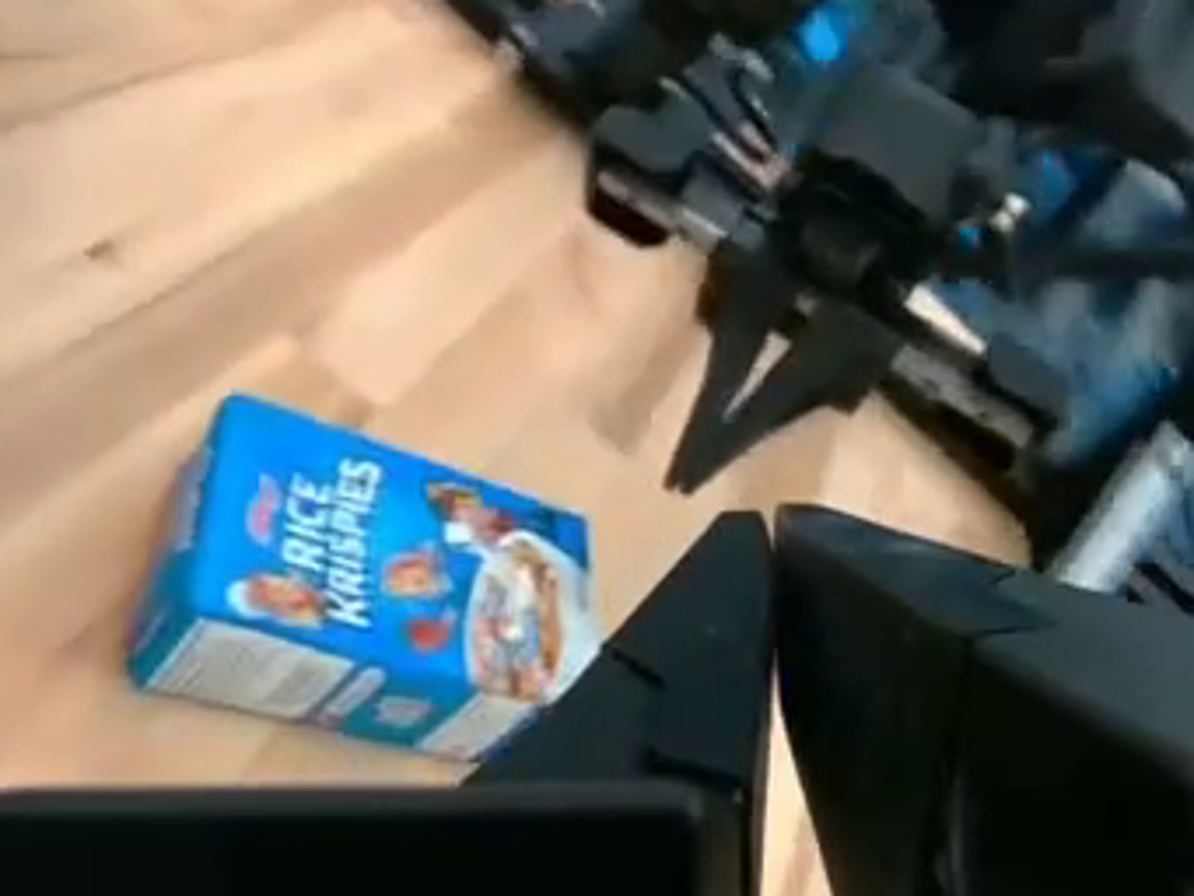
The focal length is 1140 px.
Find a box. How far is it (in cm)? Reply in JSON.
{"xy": [355, 582], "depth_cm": 33.4}
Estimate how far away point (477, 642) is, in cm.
34.9
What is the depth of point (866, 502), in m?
0.634
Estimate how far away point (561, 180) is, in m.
0.692
